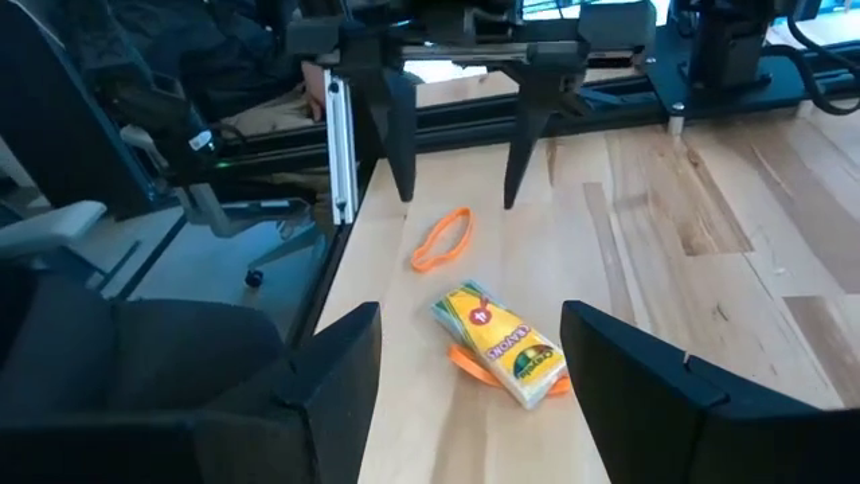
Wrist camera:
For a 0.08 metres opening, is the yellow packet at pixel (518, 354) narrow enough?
Yes
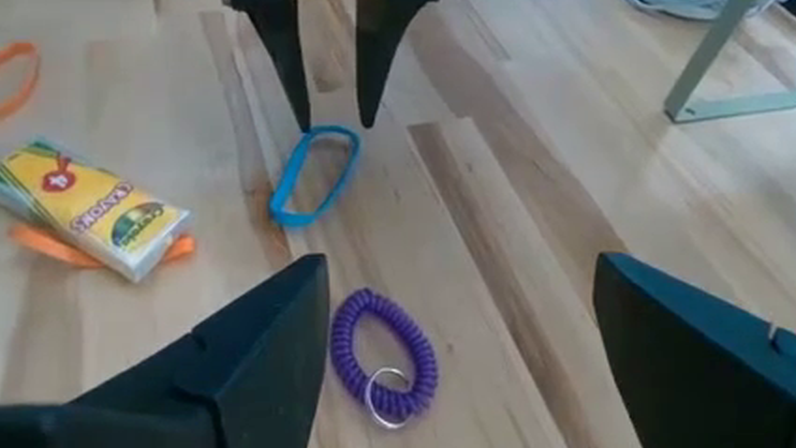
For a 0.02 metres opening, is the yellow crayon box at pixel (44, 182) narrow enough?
No
